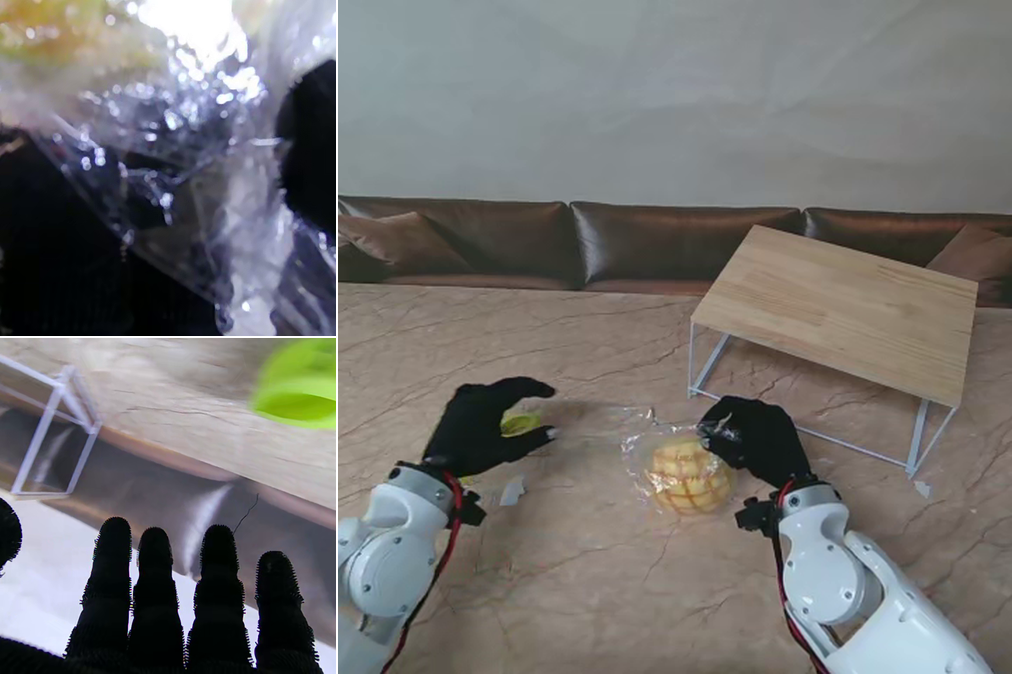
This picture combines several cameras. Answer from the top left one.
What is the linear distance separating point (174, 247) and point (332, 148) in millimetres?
38

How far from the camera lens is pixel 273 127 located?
4.11 inches

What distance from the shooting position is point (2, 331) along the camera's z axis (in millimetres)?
81

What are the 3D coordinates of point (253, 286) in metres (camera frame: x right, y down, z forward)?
(0.019, 0.027, 0.104)

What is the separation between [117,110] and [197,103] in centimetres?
1.8

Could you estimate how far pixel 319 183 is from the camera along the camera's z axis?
87 millimetres

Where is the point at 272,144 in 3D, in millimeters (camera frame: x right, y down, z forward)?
(23, -5, 104)

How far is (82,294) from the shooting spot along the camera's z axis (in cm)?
8.4

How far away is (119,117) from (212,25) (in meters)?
0.028

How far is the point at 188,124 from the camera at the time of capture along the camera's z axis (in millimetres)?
103

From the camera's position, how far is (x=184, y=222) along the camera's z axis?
10.1 centimetres

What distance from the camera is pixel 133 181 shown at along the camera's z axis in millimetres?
101

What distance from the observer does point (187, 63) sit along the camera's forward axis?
0.104 metres

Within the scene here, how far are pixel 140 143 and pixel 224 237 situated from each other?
28 millimetres

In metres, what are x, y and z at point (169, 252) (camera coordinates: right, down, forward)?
(0.000, 0.019, 0.100)

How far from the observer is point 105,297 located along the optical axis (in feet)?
0.282
